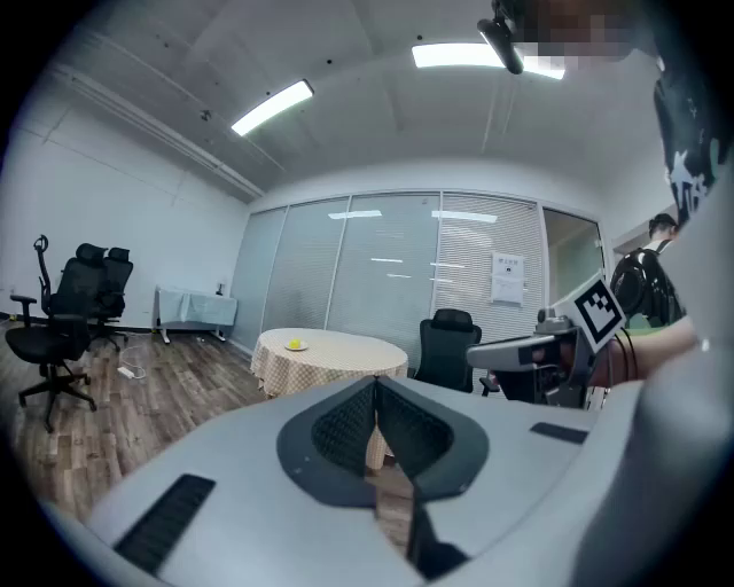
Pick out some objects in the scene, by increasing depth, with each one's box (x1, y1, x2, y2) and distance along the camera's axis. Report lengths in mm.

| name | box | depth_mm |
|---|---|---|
| black office chair | [415, 308, 482, 393] | 1351 |
| white paper sign | [491, 275, 524, 305] | 1365 |
| white paper sign | [492, 252, 524, 281] | 1389 |

